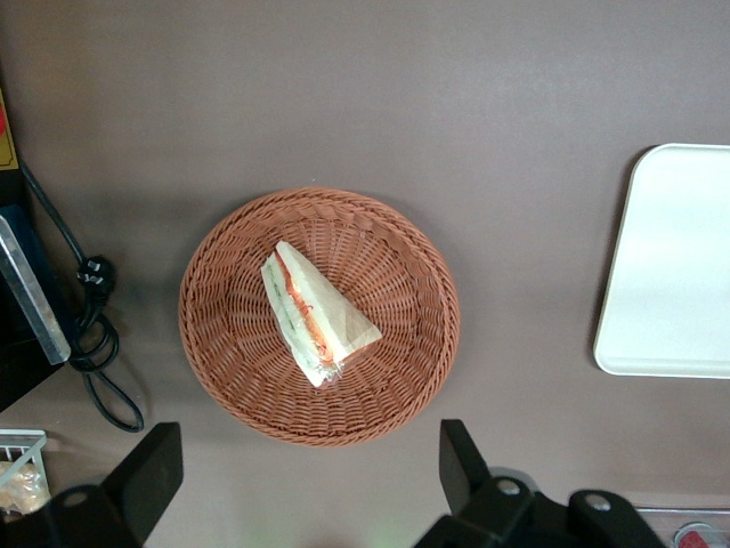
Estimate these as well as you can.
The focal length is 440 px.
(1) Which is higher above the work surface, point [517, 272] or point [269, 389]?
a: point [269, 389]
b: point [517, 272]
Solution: a
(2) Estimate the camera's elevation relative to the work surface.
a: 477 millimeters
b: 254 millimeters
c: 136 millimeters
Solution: a
